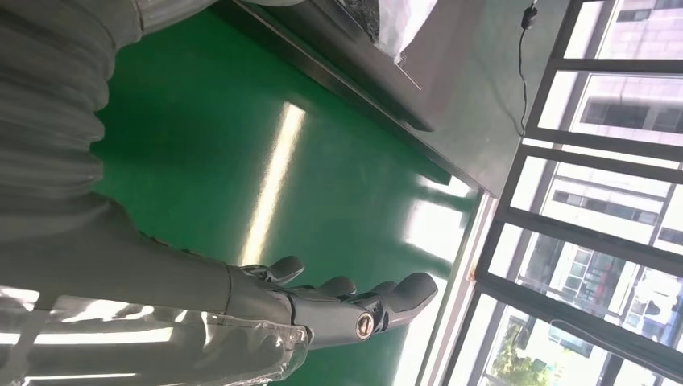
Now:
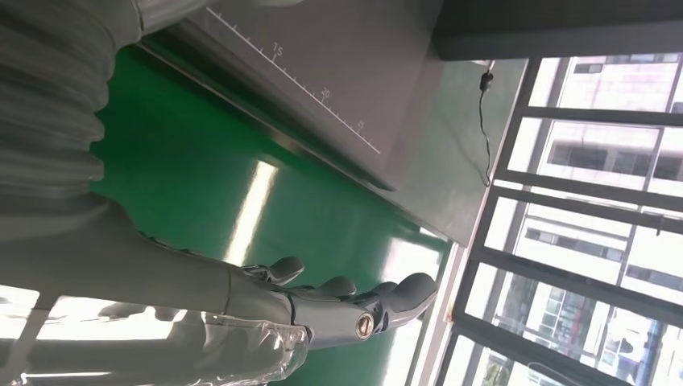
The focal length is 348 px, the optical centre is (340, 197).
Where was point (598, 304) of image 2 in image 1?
[625, 267]
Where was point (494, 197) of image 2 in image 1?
[523, 156]
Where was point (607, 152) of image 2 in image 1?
[649, 108]
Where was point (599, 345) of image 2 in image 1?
[624, 306]
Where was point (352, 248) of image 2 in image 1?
[385, 194]
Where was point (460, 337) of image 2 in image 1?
[482, 295]
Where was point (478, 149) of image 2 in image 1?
[513, 96]
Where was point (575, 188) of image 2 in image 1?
[610, 146]
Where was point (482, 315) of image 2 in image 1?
[505, 275]
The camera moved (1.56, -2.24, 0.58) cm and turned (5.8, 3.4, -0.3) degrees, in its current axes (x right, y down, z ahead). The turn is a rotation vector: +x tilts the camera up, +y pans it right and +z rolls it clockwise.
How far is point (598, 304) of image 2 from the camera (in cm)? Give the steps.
Same point in image 1: (625, 267)
Lens distortion: small
Without the rotation = (625, 267) rotated by (-5.8, -3.4, 0.3) degrees = (598, 302)
Parallax in y = 302 − 304 = -2 px, too small to triangulate
Depth ≈ 193.3 cm
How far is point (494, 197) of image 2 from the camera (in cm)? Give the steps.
Same point in image 1: (523, 156)
Lens distortion: small
Without the rotation = (523, 156) rotated by (-5.8, -3.4, 0.3) degrees = (496, 193)
Parallax in y = 193 − 197 = -4 px, too small to triangulate
Depth ≈ 238.1 cm
